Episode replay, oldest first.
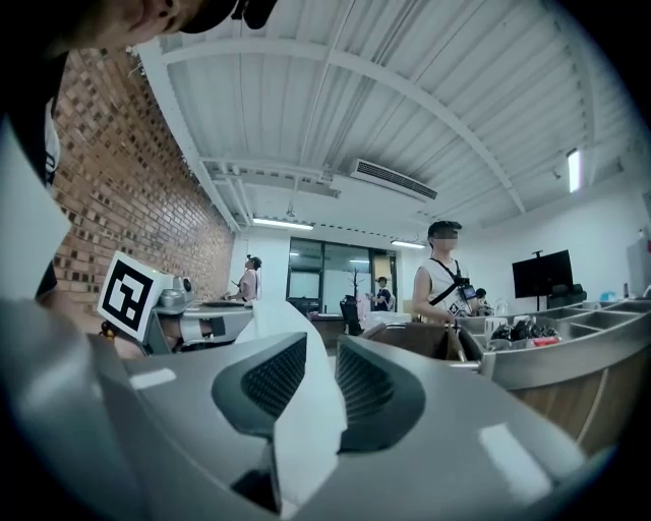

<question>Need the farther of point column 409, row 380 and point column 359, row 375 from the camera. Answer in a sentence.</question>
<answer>Ranking point column 409, row 380 and point column 359, row 375 by depth, the farther comes out as point column 359, row 375.</answer>
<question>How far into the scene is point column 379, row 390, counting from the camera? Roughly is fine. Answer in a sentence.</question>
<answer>The estimated depth of point column 379, row 390 from the camera is 6 cm.</answer>
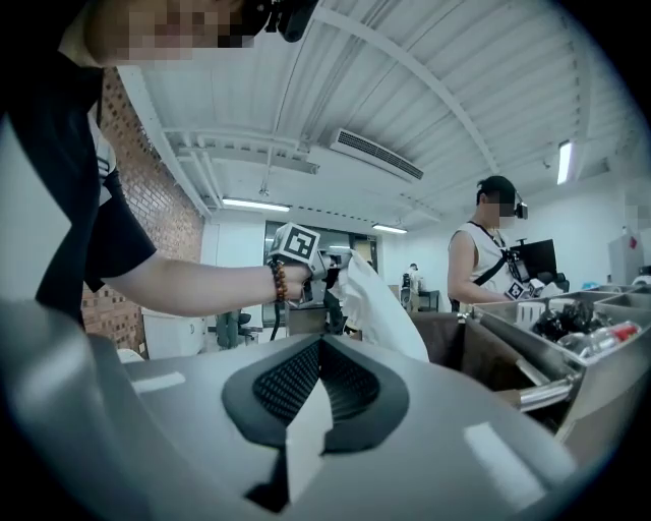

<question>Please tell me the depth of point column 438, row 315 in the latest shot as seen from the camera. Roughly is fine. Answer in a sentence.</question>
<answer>Seen from the camera, point column 438, row 315 in the latest shot lies at a depth of 55 cm.</answer>
